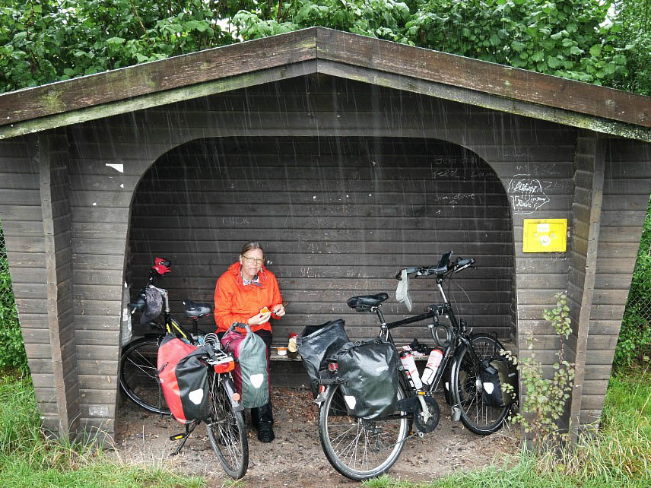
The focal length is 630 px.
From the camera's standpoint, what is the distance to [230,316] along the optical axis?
17.5ft

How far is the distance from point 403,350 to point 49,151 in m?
2.95

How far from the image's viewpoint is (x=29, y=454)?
460 centimetres

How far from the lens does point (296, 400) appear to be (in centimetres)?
607

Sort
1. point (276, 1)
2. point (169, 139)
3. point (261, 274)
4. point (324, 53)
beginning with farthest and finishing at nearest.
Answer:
point (276, 1) → point (261, 274) → point (169, 139) → point (324, 53)

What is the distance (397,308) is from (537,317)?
5.58 ft

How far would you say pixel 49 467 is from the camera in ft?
14.7

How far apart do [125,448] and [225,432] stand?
0.89 m

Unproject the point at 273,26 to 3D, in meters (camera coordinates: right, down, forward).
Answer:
(-0.56, -2.32, 6.83)

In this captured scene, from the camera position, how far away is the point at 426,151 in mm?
6112

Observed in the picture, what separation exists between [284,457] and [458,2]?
5.69 meters

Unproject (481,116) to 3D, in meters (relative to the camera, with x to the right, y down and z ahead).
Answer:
(1.11, -0.90, 4.56)

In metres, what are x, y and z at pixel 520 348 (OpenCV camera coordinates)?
(1.46, 0.78, 4.77)

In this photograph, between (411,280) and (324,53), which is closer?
(324,53)

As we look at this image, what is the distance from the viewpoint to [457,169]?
6.13 metres

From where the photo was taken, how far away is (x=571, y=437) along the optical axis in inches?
182

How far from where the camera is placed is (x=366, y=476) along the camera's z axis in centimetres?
446

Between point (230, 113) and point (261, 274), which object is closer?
point (230, 113)

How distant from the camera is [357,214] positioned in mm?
6179

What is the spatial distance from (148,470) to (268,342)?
1.46 meters

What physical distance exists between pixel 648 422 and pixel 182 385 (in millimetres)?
3752

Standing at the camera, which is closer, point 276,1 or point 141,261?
point 141,261

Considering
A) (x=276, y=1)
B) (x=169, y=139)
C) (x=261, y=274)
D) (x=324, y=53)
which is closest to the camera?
(x=324, y=53)
